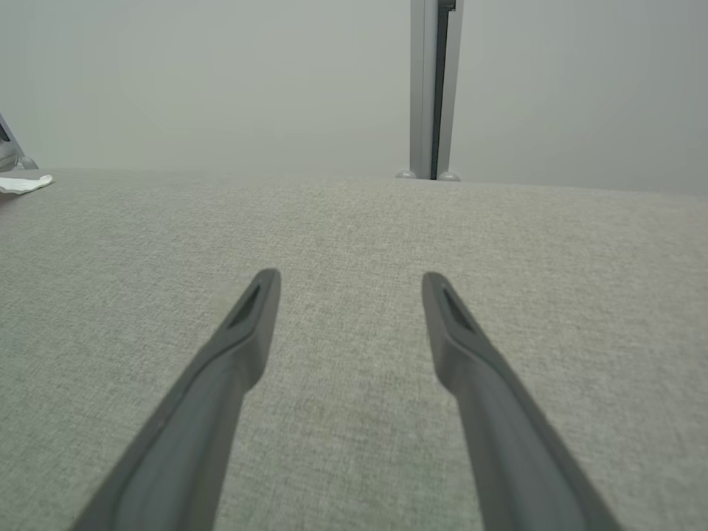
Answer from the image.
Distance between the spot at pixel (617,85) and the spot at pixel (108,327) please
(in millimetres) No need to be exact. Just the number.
588
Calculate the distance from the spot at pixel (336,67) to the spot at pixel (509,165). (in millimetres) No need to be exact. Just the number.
299
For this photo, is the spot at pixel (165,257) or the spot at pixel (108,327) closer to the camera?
spot at pixel (108,327)
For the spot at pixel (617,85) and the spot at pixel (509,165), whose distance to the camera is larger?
spot at pixel (509,165)
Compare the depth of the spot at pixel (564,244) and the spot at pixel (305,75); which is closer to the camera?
spot at pixel (564,244)
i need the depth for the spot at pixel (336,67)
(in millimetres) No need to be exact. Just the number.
528
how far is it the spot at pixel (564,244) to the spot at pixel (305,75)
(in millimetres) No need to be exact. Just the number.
480
